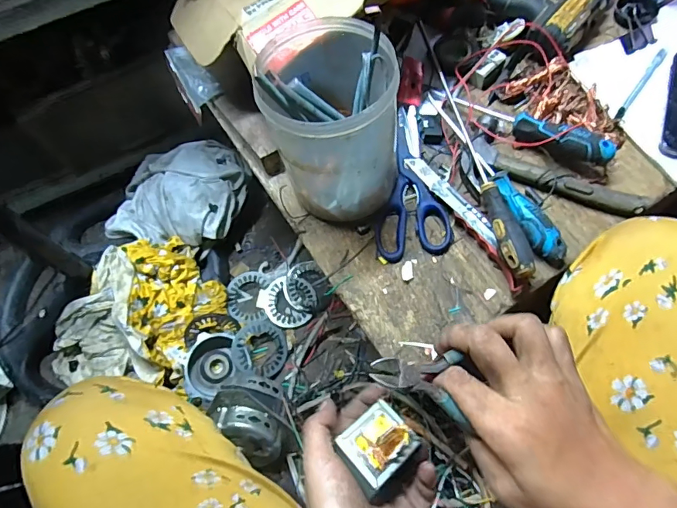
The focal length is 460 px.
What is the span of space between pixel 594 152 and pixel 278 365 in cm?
58.0

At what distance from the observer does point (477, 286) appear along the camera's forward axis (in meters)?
0.50

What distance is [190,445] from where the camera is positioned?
0.43m

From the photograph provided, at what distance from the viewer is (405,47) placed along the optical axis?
2.093 ft

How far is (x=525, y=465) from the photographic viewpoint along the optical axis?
0.26m

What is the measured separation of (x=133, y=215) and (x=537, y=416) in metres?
0.80

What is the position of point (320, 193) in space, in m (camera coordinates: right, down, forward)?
(-0.019, -0.067, 0.511)

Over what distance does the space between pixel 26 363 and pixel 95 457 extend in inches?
22.77

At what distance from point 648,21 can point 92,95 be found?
89.0 cm

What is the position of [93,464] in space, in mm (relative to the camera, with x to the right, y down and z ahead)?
(-198, 169, 389)

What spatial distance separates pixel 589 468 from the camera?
0.844 ft

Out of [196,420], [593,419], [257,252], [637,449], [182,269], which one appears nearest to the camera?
[593,419]

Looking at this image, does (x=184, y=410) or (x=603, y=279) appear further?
(x=184, y=410)

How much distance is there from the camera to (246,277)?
34.42 inches

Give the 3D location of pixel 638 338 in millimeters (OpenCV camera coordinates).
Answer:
(249, 69, 383)

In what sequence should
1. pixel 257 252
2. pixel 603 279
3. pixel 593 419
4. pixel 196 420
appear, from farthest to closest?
pixel 257 252 → pixel 196 420 → pixel 603 279 → pixel 593 419

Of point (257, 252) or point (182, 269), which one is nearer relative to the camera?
point (182, 269)

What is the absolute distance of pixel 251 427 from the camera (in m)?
0.66

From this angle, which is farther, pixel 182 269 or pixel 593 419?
pixel 182 269

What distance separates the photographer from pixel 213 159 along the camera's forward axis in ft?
2.95

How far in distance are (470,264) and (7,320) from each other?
2.810 feet

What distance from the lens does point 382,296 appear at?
0.51 meters

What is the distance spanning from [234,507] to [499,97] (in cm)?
54.2
